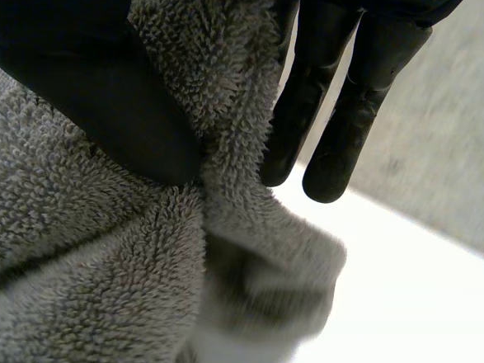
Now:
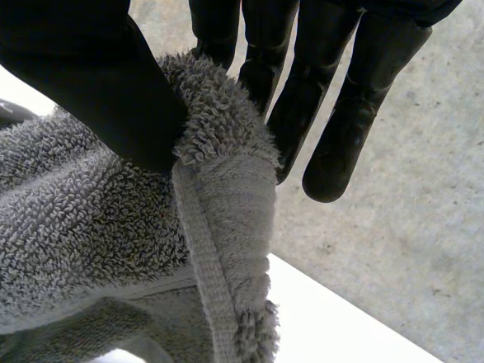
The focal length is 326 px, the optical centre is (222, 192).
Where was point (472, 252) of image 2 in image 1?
out of view
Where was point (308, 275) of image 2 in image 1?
[371, 198]
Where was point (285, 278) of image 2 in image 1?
[347, 202]
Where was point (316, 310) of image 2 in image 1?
[387, 234]
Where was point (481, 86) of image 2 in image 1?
out of view
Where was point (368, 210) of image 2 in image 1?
[448, 115]
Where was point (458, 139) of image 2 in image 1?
out of view
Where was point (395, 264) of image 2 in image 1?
[481, 177]
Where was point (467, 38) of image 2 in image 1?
out of view
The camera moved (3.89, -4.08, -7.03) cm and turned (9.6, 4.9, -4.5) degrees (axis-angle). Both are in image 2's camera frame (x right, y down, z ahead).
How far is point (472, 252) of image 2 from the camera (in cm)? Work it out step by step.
Same point in image 1: out of view, so can't triangulate
Estimated depth: about 55.8 cm
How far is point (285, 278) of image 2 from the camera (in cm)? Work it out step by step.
Same point in image 1: (347, 202)
Lens distortion: small
With the camera's turn undone = (347, 202) rotated by (-9.6, -4.9, 4.5) degrees = (315, 265)
Disparity in x = 315 - 285 = 30 px
Pixels from centre = 315 - 222 = 93 px
Depth = (focal length * move right - pixels from centre * move ahead) / disparity = (326 * 3.89 - 93 * (-7.03)) / 30 = (1268.14 - (-653.79)) / 30 = 1921.93 / 30 = 64.1 cm
